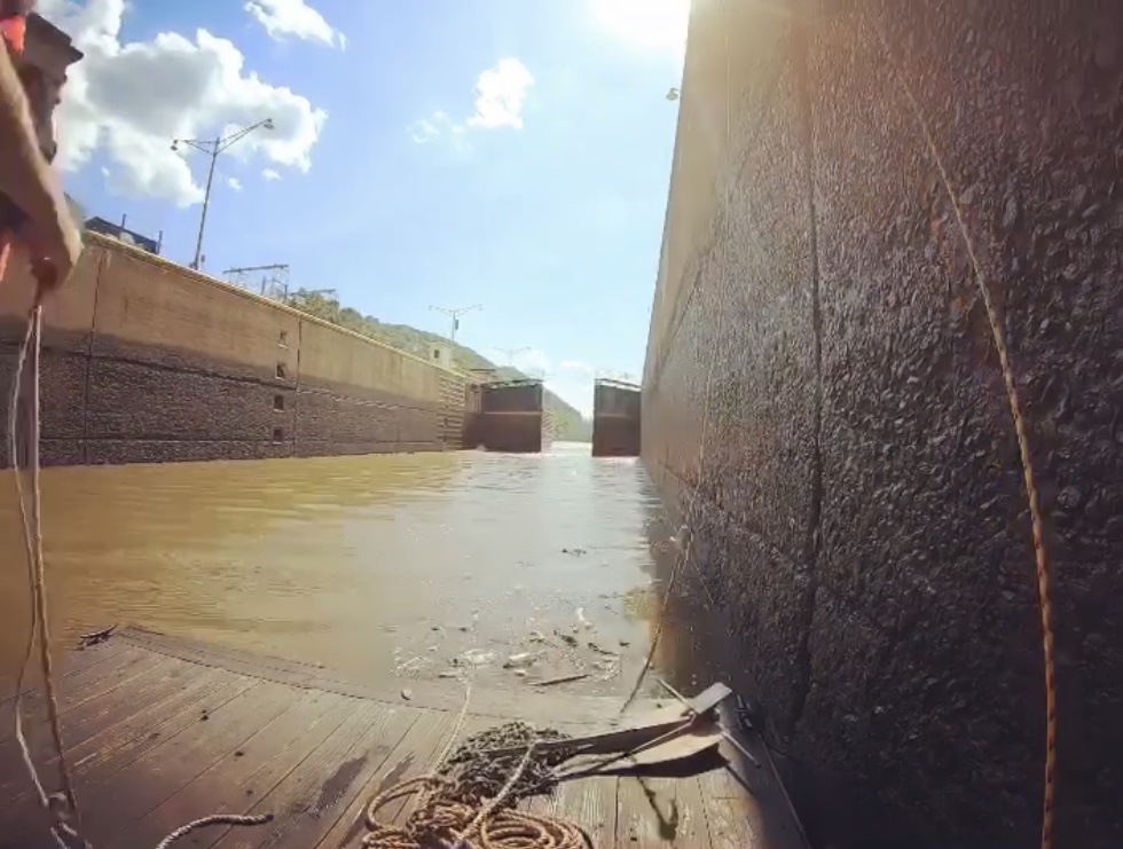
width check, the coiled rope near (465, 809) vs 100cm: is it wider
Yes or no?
No.

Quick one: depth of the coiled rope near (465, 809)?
181.8cm.

